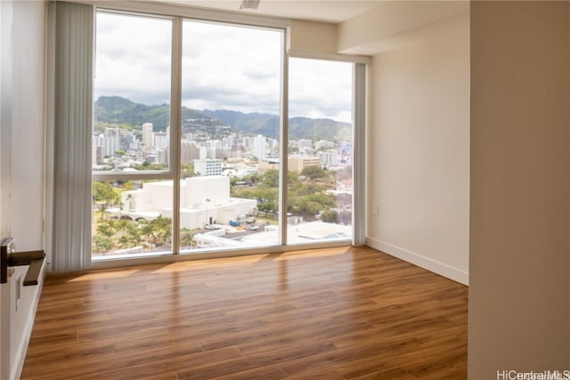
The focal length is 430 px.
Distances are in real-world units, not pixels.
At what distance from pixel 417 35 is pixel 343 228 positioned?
247 centimetres

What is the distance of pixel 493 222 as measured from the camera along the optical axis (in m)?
1.28

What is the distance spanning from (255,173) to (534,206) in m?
4.07

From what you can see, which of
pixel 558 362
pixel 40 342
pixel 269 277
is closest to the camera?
pixel 558 362

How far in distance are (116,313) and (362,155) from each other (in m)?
3.49

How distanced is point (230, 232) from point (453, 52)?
9.86ft

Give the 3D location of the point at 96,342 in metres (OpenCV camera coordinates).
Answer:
(-1.17, 0.94, 2.67)

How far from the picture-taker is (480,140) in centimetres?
133

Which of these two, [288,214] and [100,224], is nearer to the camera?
[100,224]

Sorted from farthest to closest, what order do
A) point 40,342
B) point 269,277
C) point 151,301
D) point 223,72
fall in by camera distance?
point 223,72
point 269,277
point 151,301
point 40,342

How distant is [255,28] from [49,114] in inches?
93.4

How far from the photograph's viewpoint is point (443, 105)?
4.23 metres

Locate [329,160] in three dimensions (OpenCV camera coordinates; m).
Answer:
(0.56, -0.37, 5.48)

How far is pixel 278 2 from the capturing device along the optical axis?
4352mm

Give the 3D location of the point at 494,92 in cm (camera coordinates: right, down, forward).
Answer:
(62, -29, 127)

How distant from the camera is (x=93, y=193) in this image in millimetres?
4348

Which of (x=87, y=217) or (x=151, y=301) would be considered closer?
(x=151, y=301)

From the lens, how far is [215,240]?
492cm

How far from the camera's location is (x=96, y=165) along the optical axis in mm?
4371

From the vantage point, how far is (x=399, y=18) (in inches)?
163

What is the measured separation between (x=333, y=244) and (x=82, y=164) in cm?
302

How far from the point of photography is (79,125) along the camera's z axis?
4180mm

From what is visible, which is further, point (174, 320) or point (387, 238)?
point (387, 238)
